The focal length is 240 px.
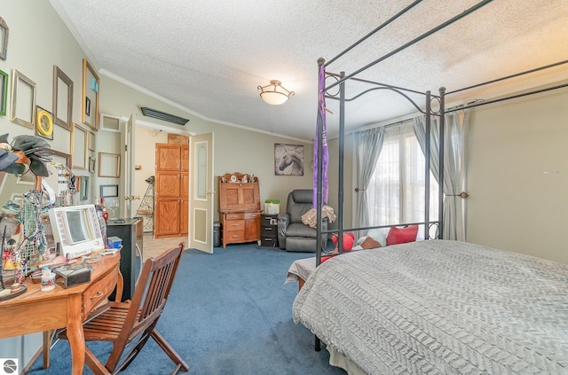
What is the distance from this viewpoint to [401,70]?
2312 mm

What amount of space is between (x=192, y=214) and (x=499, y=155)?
466 centimetres

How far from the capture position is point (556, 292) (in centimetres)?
115

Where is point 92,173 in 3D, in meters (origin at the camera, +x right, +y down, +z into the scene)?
(-2.35, -0.17, 2.93)

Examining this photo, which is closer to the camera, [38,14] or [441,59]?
[38,14]

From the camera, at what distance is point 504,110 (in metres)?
2.51

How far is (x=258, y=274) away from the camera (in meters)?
3.31

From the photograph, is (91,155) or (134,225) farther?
(91,155)

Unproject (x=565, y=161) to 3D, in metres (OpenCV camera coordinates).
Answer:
(2.49, -0.23, 2.11)

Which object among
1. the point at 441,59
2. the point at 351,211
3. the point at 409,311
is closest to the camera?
the point at 409,311

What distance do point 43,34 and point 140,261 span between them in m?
2.17

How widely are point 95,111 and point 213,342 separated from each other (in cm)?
302

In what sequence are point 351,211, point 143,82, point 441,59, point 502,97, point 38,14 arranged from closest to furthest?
point 38,14 < point 441,59 < point 502,97 < point 143,82 < point 351,211

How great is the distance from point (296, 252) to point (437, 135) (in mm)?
2903

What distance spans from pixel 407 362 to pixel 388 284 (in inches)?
13.5

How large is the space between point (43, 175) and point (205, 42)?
5.67 feet

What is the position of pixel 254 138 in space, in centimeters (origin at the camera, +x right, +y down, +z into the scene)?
(-68, -111, 541)

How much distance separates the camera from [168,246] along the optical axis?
4.80m

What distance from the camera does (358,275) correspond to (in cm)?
137

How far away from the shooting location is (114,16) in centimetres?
204

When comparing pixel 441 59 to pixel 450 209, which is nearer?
pixel 441 59

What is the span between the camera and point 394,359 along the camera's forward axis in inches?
39.8

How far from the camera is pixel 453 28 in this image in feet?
5.54
